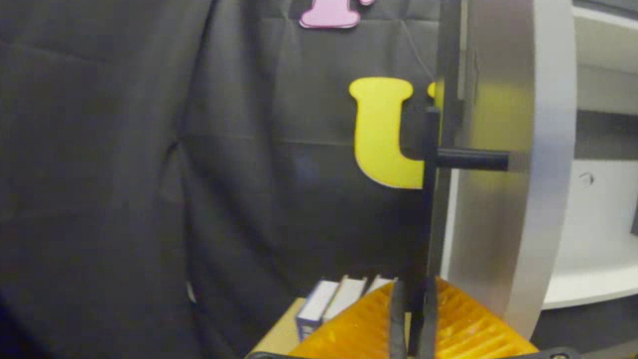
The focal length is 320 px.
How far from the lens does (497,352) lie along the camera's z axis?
7.2cm

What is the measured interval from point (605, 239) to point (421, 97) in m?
0.34

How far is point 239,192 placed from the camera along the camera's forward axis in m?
0.50

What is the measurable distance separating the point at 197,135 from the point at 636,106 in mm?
629

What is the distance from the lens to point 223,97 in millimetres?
474

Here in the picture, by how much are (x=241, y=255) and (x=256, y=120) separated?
0.825ft

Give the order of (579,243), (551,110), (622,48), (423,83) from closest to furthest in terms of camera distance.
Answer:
1. (551,110)
2. (622,48)
3. (579,243)
4. (423,83)

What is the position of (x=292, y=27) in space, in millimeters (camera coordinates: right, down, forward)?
(-56, -266, 451)

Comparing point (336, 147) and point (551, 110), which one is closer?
point (551, 110)

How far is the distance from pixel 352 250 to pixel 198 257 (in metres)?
0.26

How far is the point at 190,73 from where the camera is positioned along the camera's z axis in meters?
0.45

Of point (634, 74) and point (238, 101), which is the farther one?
point (238, 101)

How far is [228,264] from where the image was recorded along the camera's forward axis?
0.52 metres

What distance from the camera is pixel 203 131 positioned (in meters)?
0.48

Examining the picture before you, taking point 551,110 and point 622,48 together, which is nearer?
point 551,110

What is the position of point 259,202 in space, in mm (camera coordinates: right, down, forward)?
(-95, 43, 499)

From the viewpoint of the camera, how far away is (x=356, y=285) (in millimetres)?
318

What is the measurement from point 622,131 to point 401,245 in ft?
1.19

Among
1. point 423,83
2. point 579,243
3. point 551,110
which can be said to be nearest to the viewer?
point 551,110

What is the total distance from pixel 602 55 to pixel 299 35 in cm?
42.3

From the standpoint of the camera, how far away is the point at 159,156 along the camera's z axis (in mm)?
429

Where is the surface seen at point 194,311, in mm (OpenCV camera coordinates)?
(-244, 277, 509)

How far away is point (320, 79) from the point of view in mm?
452
